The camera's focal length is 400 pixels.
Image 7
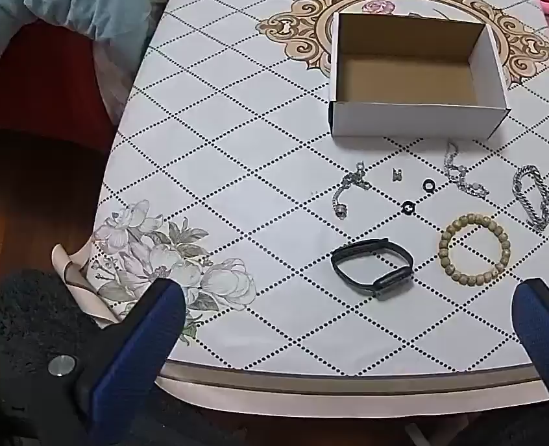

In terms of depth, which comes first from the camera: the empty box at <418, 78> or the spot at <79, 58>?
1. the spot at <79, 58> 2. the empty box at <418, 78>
2
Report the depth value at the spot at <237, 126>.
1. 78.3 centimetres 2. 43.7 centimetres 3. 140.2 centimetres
2
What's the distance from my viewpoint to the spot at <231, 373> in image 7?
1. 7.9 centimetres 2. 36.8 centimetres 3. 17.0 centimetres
2
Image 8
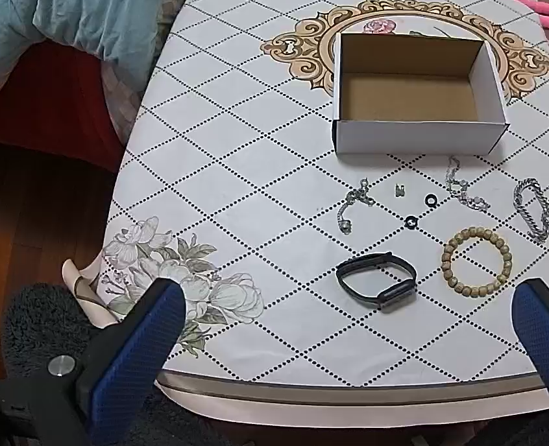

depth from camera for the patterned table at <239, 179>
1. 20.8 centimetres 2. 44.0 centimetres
2
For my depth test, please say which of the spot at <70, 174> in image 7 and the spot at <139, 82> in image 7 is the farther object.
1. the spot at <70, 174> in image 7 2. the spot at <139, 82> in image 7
1
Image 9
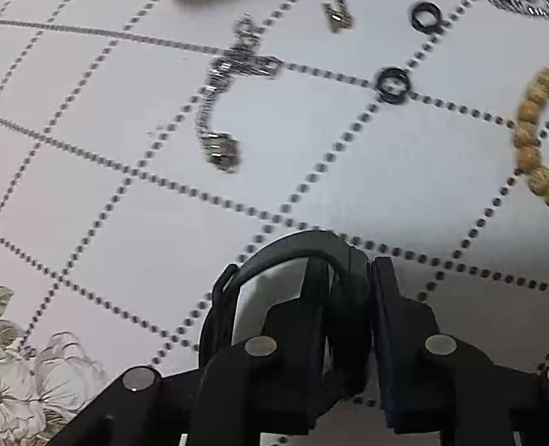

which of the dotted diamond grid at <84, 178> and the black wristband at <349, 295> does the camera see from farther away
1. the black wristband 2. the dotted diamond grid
2
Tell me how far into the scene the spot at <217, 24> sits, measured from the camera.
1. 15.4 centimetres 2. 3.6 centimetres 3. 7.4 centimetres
1
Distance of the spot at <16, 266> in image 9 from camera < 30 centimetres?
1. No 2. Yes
2
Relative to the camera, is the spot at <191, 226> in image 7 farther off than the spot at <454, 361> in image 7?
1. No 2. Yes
2
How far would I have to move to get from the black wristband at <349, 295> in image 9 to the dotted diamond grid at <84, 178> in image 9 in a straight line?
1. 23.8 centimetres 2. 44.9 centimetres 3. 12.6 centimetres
3
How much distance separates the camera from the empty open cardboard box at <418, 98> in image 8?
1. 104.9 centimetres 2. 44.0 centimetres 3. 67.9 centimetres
2
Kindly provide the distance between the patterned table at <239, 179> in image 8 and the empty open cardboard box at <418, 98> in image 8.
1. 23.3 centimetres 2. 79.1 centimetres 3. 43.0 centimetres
1
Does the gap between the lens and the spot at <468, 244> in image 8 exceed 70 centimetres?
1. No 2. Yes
1
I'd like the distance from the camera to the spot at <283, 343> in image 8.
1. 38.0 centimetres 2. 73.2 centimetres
1
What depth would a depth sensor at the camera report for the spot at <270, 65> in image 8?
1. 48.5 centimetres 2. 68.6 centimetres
1
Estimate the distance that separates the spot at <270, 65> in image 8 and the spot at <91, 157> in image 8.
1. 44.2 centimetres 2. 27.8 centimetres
1
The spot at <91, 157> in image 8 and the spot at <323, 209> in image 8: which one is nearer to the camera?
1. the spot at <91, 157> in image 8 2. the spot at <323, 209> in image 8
2
